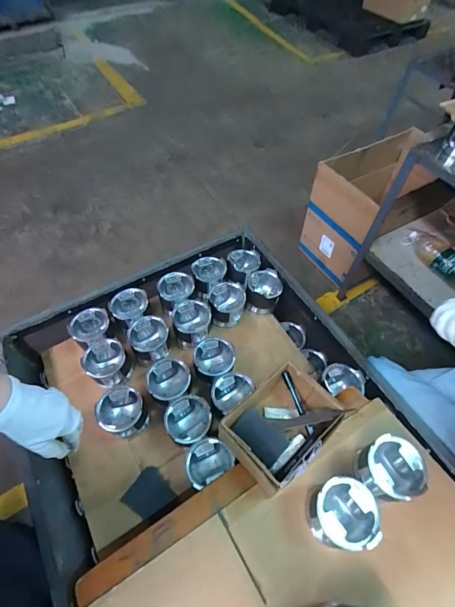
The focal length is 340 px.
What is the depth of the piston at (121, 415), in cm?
76.6
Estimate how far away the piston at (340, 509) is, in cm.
57.5
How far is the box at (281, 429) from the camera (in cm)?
66.5
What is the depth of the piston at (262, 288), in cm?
96.2
